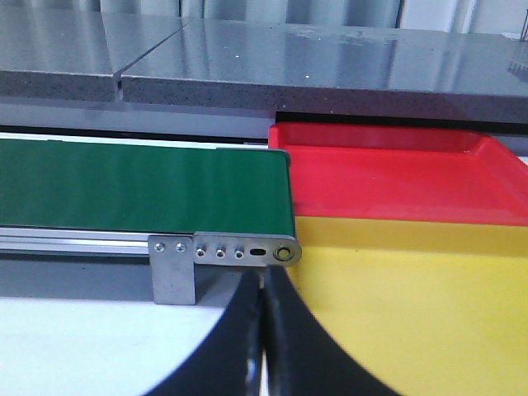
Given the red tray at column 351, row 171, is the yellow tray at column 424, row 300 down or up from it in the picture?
Down.
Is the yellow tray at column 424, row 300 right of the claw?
Yes.
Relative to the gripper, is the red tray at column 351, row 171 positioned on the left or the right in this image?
Right.
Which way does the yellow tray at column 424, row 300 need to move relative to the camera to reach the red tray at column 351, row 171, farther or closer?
Farther.
